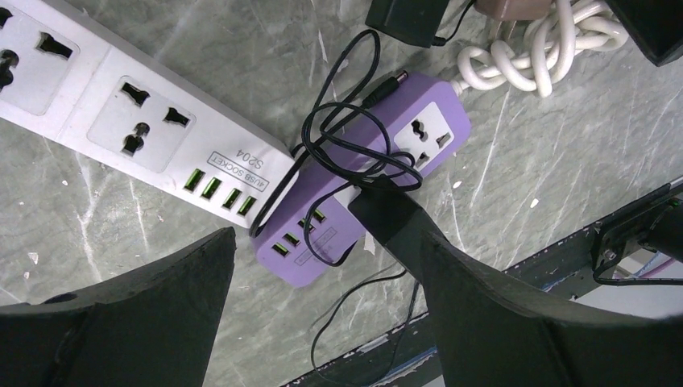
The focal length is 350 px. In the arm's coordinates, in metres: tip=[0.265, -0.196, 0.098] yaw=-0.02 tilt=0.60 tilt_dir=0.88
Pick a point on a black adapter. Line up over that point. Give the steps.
Black adapter: at (406, 19)
Spot straight below the gripper: (291, 187)
Error right in the picture ~ 0.066 m
Error up in the picture ~ 0.087 m
Picture right, in the arm's axes = (cos(yaw), sin(yaw)) = (cos(-0.02), sin(-0.02)) = (1.000, -0.020)
Picture up, in the arm's axes = (-sin(yaw), cos(yaw)) = (0.020, 1.000)
Move = error right * picture right + error up * picture up = 0.066 * (1.000, -0.020) + 0.087 * (0.020, 1.000) = (0.068, 0.086) m
Goal = tip + move = (0.265, -0.196) + (0.068, 0.086) = (0.333, -0.110) m
Length of the move = sqrt(0.068**2 + 0.086**2) = 0.110 m
Lined up to begin with (within 0.02 m)? 0.110 >= 0.02, so no
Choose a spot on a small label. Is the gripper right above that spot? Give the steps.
Small label: at (219, 160)
Spot straight below the gripper: (291, 187)
Error right in the picture ~ -0.036 m
Error up in the picture ~ 0.020 m
Picture right, in the arm's axes = (cos(yaw), sin(yaw)) = (cos(-0.02), sin(-0.02)) = (1.000, -0.020)
Picture up, in the arm's axes = (-sin(yaw), cos(yaw)) = (0.020, 1.000)
Move = error right * picture right + error up * picture up = -0.036 * (1.000, -0.020) + 0.020 * (0.020, 1.000) = (-0.036, 0.021) m
Goal = tip + move = (0.265, -0.196) + (-0.036, 0.021) = (0.229, -0.175) m
Length of the move = sqrt((-0.036)**2 + 0.021**2) = 0.042 m
Lined up (within 0.02 m)? 0.042 >= 0.02, so no
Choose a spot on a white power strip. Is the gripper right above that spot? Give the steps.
White power strip: at (91, 94)
Spot straight below the gripper: (291, 187)
Error right in the picture ~ -0.084 m
Error up in the picture ~ 0.055 m
Picture right, in the arm's axes = (cos(yaw), sin(yaw)) = (cos(-0.02), sin(-0.02)) = (1.000, -0.020)
Picture up, in the arm's axes = (-sin(yaw), cos(yaw)) = (0.020, 1.000)
Move = error right * picture right + error up * picture up = -0.084 * (1.000, -0.020) + 0.055 * (0.020, 1.000) = (-0.083, 0.057) m
Goal = tip + move = (0.265, -0.196) + (-0.083, 0.057) = (0.182, -0.139) m
Length of the move = sqrt((-0.083)**2 + 0.057**2) = 0.101 m
Lined up (within 0.02 m)? 0.101 >= 0.02, so no
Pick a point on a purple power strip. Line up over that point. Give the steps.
Purple power strip: at (425, 96)
Spot straight below the gripper: (291, 187)
Error right in the picture ~ 0.081 m
Error up in the picture ~ 0.047 m
Picture right, in the arm's axes = (cos(yaw), sin(yaw)) = (cos(-0.02), sin(-0.02)) = (1.000, -0.020)
Picture up, in the arm's axes = (-sin(yaw), cos(yaw)) = (0.020, 1.000)
Move = error right * picture right + error up * picture up = 0.081 * (1.000, -0.020) + 0.047 * (0.020, 1.000) = (0.082, 0.045) m
Goal = tip + move = (0.265, -0.196) + (0.082, 0.045) = (0.347, -0.151) m
Length of the move = sqrt(0.082**2 + 0.045**2) = 0.094 m
Lined up to begin with (within 0.02 m)? 0.094 >= 0.02, so no
